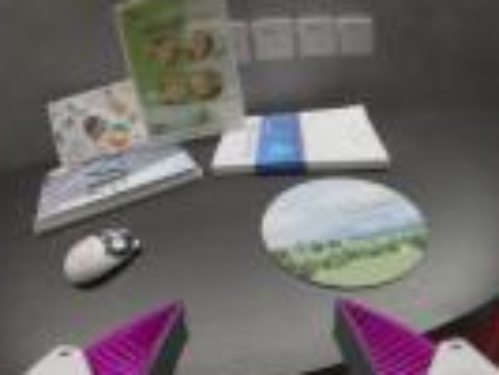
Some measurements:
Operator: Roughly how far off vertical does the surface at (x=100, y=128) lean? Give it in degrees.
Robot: 16°
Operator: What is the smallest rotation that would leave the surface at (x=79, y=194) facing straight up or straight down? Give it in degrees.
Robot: 3°
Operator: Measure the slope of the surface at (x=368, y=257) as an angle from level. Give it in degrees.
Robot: 1°
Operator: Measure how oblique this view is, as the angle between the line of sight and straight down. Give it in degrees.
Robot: 59°
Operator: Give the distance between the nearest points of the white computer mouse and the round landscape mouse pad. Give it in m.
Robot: 0.157 m
